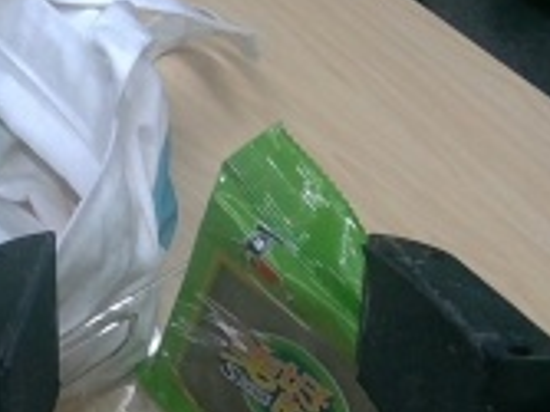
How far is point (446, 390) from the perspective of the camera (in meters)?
0.082

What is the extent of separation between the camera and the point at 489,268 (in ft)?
1.341

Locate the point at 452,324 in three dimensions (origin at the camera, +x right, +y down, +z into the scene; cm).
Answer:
(1.9, 1.3, 8.2)

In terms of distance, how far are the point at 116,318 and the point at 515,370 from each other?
19.9 cm

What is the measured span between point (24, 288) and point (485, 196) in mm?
392

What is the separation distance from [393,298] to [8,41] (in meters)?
0.286

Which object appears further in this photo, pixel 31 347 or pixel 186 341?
pixel 186 341

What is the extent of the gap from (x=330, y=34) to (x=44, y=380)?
44.3 cm

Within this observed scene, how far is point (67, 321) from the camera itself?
239 mm

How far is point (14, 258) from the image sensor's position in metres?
0.088

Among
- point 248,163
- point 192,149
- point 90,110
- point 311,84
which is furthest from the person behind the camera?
point 311,84

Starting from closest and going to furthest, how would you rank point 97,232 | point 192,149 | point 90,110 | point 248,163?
1. point 248,163
2. point 97,232
3. point 90,110
4. point 192,149

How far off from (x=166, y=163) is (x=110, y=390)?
10.3cm

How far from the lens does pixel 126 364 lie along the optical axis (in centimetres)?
30.2

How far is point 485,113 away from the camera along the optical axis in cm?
48.9

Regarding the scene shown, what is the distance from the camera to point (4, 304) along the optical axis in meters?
0.077

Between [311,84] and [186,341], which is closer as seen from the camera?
[186,341]

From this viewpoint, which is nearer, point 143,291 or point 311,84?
point 143,291

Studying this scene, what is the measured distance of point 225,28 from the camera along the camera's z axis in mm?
373

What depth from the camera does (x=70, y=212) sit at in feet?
1.076

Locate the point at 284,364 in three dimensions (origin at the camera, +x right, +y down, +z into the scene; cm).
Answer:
(0.2, 5.1, 23.2)

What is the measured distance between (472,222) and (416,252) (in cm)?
34.1

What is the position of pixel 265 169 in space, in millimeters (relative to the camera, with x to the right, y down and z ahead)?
(-4, -10, 210)
